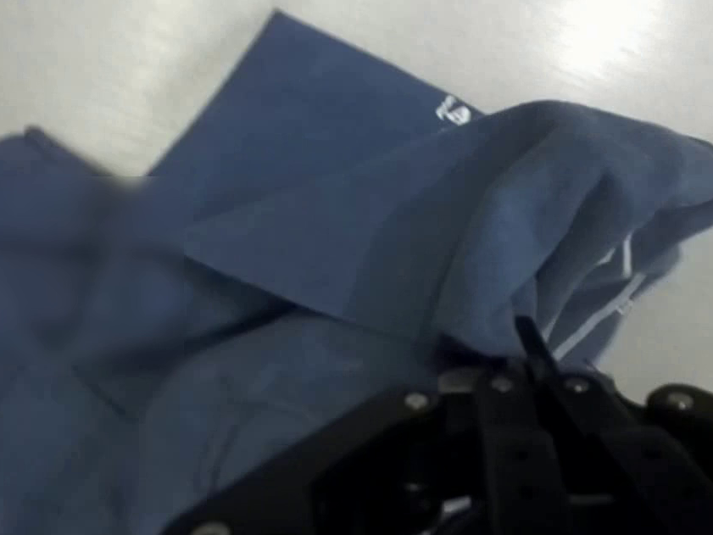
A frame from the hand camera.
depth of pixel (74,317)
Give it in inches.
Pixel (74,317) sits about 10.8in away.
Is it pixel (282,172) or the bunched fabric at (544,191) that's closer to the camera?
The bunched fabric at (544,191), it seems.
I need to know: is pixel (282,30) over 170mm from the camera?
Yes
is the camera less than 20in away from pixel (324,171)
Yes
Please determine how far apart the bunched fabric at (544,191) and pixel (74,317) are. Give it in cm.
It comes to 21.1cm.
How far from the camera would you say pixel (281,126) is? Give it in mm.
275mm or so.
